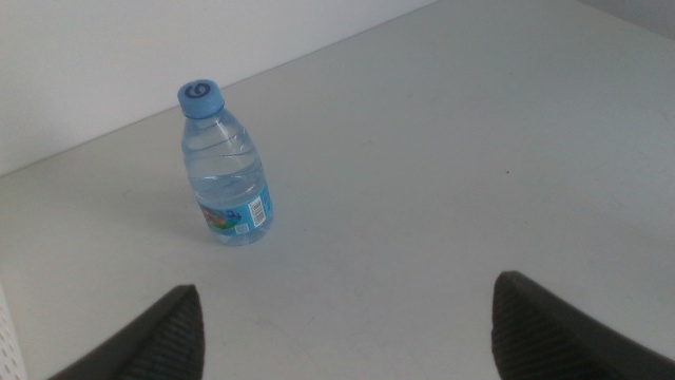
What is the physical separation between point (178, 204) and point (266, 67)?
254 mm

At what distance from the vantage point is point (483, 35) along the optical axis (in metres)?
0.70

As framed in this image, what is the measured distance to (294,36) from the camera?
66.6 centimetres

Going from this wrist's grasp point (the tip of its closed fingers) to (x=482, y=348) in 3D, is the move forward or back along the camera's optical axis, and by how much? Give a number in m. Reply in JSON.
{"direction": "forward", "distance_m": 0.260}

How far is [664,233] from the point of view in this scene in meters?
0.44

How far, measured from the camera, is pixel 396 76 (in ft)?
2.12

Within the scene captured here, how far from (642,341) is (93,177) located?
568mm

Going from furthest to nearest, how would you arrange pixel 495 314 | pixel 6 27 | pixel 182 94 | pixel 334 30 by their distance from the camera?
pixel 334 30, pixel 6 27, pixel 182 94, pixel 495 314

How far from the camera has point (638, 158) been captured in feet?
1.66

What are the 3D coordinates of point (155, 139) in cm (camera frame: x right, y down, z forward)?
(-22.7, -6.2, 59.7)

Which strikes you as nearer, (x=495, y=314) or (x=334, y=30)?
(x=495, y=314)

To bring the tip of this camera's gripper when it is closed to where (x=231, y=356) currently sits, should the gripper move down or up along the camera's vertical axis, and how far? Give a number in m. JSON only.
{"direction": "down", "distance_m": 0.106}

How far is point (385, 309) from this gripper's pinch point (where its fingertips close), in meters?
0.30

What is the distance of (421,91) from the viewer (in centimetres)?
61.8

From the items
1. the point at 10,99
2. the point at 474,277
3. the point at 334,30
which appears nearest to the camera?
the point at 474,277

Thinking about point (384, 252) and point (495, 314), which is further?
point (384, 252)

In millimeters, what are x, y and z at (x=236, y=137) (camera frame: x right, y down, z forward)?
(-85, -43, 401)

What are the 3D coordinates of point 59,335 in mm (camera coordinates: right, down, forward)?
(-244, 128, 420)

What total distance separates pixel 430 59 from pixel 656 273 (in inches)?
15.22

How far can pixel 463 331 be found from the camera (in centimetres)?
39.1

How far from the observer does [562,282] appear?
0.41 metres

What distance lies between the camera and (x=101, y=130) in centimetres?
59.6

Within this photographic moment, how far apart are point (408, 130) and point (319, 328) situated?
270 mm

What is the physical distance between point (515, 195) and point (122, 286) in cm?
39.2

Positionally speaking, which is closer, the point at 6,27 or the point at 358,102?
the point at 6,27

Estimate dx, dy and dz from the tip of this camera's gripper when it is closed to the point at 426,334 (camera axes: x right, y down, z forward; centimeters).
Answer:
(6.9, 8.7, 27.2)

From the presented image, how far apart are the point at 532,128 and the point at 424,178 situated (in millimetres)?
149
